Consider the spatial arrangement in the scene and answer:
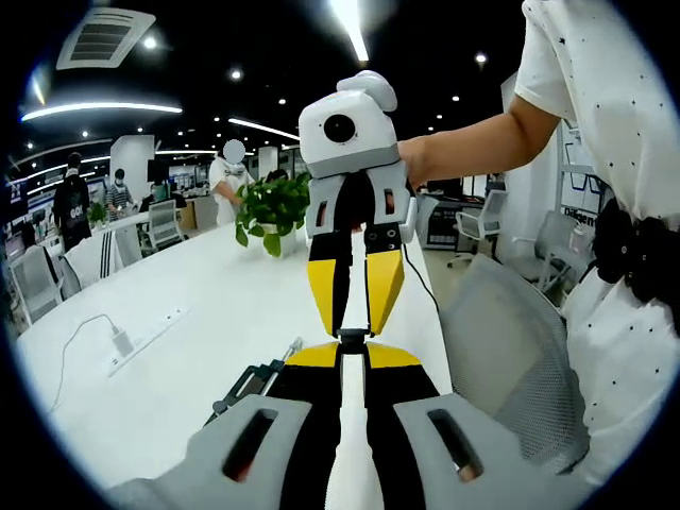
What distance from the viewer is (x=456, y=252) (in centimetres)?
288.6

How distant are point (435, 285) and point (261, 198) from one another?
176.7 cm

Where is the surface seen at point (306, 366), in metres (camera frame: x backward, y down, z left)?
(-0.086, 0.051, 0.018)

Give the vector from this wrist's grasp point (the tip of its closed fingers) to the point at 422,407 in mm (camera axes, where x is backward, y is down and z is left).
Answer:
(61, -9, -20)

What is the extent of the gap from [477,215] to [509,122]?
259.9cm

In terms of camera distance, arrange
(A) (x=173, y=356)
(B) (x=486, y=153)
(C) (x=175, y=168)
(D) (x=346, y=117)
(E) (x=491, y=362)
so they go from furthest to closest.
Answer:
1. (C) (x=175, y=168)
2. (A) (x=173, y=356)
3. (E) (x=491, y=362)
4. (B) (x=486, y=153)
5. (D) (x=346, y=117)

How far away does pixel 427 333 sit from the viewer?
40.5 centimetres

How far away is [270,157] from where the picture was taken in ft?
18.74

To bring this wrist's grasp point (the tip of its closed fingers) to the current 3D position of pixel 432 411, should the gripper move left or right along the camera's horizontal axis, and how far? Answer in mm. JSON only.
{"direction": "right", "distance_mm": 23}

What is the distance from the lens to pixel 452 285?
1.97 metres

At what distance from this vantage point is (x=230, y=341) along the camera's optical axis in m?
0.36

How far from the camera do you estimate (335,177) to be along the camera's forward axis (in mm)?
181

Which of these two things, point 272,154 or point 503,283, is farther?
point 272,154

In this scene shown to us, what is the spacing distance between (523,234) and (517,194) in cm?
49.2

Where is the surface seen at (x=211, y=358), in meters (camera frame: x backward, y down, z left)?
(-0.312, 0.198, 0.243)

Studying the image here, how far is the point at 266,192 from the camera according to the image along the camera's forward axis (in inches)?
28.17

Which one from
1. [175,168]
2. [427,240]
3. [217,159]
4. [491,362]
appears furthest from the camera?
[175,168]

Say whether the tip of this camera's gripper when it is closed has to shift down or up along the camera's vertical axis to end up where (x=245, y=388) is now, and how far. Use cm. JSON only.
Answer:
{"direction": "down", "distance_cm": 13.7}

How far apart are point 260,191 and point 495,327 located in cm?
76.0

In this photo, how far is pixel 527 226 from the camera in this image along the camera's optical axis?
74.30 inches

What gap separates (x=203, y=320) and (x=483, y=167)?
59.6 centimetres

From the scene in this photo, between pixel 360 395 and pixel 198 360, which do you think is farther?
pixel 198 360

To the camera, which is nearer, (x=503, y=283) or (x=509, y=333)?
(x=509, y=333)

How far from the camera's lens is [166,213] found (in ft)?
7.53

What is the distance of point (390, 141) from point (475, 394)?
1.126 feet

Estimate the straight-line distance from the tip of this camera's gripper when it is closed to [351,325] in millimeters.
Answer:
337

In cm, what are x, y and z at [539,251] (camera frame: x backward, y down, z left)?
(-158.3, 3.2, -184.4)
